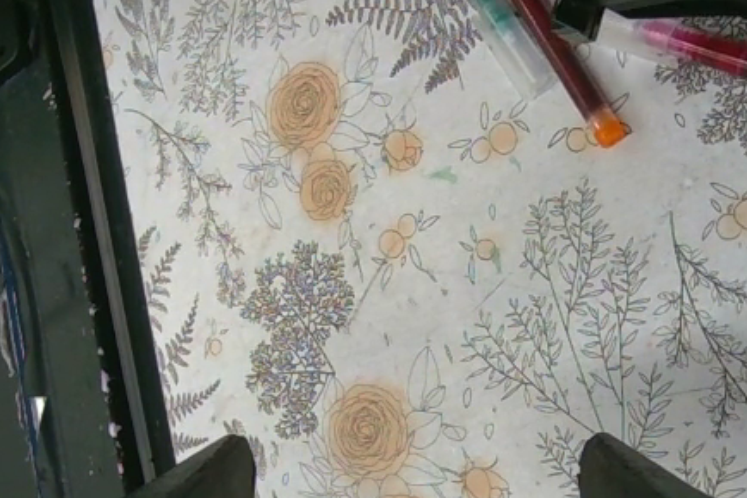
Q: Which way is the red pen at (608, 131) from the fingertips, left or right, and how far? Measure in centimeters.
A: Should be 6.7 cm to the right.
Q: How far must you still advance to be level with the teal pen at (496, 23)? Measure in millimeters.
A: It's 202 mm.
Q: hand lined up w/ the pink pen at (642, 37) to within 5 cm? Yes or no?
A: no
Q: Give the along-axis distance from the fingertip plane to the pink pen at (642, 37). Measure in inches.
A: 6.9 in more.
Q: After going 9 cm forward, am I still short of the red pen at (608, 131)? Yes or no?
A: yes
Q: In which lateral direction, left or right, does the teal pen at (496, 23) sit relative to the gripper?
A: For the teal pen at (496, 23), it's right.
